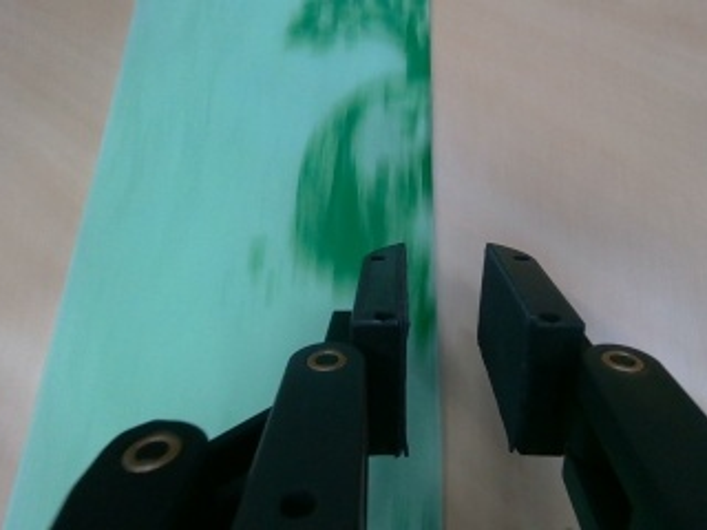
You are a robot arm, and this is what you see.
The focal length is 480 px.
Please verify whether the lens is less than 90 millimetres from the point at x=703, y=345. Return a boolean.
false

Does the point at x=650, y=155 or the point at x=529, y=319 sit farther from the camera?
the point at x=650, y=155

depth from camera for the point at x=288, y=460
55 millimetres

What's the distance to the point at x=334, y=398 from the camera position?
65 millimetres

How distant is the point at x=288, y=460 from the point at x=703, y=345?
129 millimetres

